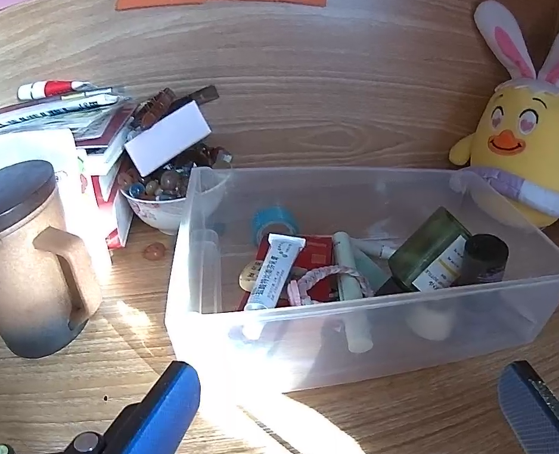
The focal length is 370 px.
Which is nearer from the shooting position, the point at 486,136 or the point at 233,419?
the point at 233,419

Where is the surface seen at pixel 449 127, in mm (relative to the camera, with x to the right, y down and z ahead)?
(213, -134, 423)

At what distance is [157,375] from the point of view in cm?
21.3

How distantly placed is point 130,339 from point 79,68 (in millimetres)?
270

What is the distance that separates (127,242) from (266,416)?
221mm

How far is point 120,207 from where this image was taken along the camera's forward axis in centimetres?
30.8

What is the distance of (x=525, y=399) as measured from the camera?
0.230ft

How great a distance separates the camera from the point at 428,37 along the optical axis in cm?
35.6

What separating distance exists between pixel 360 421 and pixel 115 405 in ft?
0.492

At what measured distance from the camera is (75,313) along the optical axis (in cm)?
21.7

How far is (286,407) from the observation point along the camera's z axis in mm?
195

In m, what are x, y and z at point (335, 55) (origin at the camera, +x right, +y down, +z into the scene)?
(0.053, -0.184, 0.359)

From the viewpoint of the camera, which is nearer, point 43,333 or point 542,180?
point 43,333

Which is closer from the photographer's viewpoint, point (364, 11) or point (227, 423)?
point (227, 423)

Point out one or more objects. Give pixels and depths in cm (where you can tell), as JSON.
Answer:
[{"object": "lidded brown mug", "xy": [19, 258]}, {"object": "green bottle", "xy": [430, 249], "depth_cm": 20.7}, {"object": "blue tape roll", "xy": [274, 222], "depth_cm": 29.6}, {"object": "yellow chick plush", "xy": [528, 156], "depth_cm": 30.6}, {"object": "ointment tube", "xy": [273, 273], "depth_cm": 21.3}, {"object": "dark bottle", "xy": [481, 258], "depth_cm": 17.6}]

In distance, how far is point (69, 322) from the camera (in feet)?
0.712

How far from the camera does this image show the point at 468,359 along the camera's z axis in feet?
0.711

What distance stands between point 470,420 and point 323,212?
0.671ft
